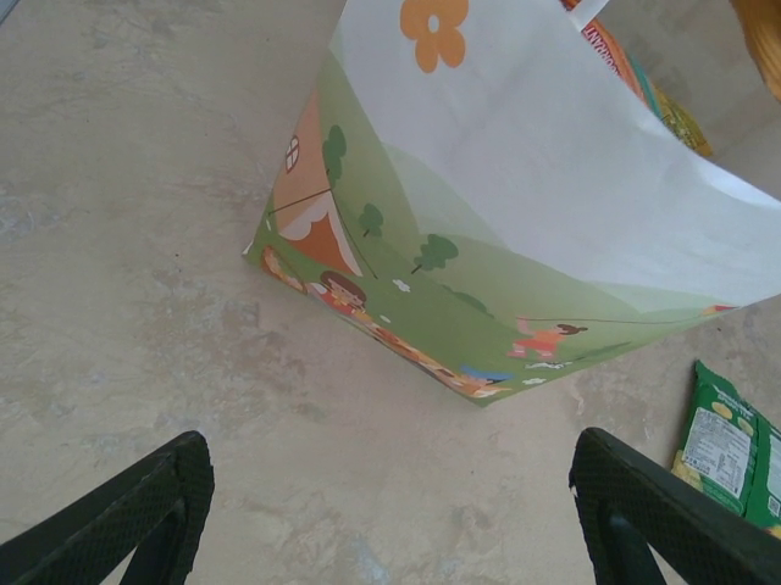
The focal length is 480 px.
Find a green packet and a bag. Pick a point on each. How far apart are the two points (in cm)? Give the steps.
Green packet: pixel (714, 462), depth ≈ 38.6 cm
Bag: pixel (481, 200), depth ≈ 16.0 cm
Difference in the image plane ≈ 29.3 cm
Depth difference = 38.6 - 16.0 = 22.6 cm
Straight-line distance = sqrt(difference in the image plane^2 + depth difference^2) = sqrt(29.3^2 + 22.6^2) = 37.0 cm
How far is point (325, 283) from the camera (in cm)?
28.4
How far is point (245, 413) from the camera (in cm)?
29.7
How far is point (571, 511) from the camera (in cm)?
35.1
